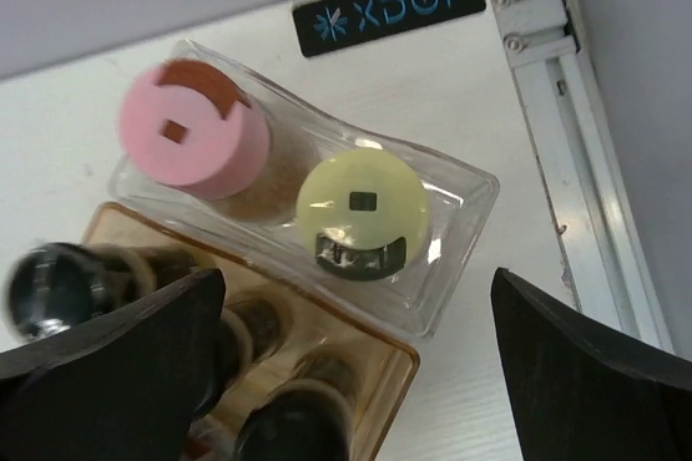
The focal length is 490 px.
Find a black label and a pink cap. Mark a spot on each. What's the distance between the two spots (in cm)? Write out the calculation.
Black label: at (389, 6), depth ≈ 29.3 cm
Pink cap: at (192, 141), depth ≈ 18.1 cm
Difference across the image ≈ 12.6 cm
Depth difference = 29.3 − 18.1 = 11.2 cm
Distance = √(difference across the image² + depth difference²) = √(12.6² + 11.2²) = 16.9 cm
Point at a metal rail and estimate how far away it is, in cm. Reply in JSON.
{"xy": [590, 170], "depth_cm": 30.1}
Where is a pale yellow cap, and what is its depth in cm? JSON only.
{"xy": [362, 209], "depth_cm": 17.0}
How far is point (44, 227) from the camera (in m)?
0.298
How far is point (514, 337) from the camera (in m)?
0.125
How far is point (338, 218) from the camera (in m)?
0.171
